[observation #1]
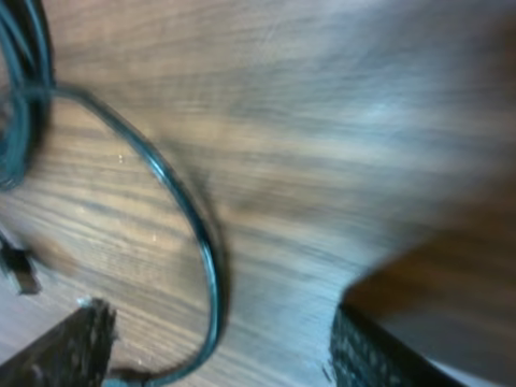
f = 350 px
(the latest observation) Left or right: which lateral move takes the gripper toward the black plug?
left

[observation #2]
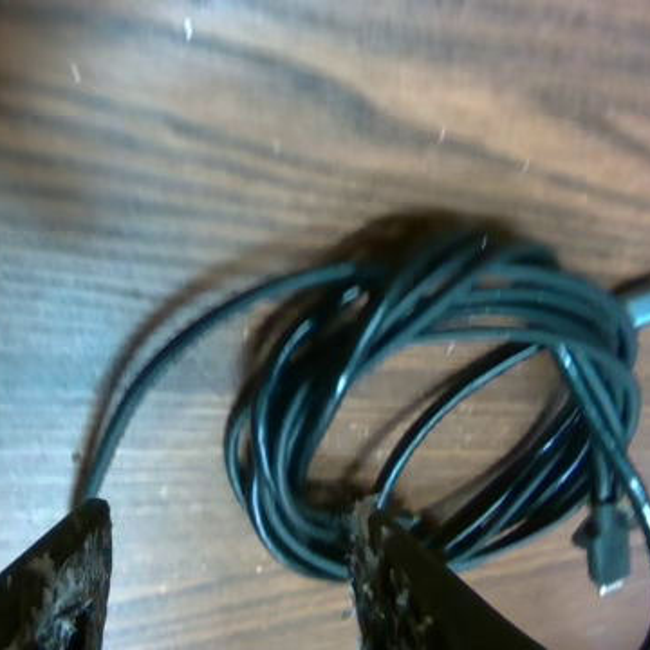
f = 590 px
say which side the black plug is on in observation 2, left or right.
right

